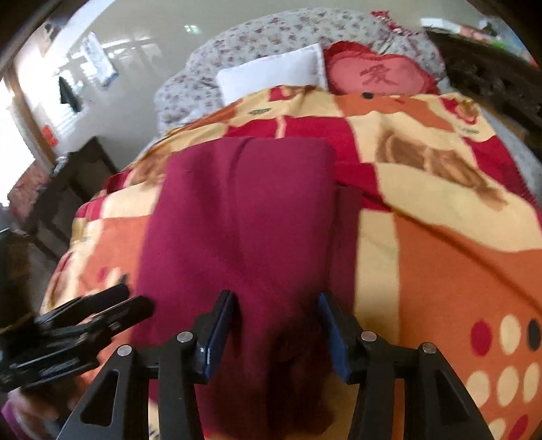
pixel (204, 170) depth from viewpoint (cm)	18.2
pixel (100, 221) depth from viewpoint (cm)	36.5
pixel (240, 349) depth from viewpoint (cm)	10.7
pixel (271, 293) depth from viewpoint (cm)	12.0
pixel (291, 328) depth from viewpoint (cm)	11.1
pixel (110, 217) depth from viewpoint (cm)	34.4
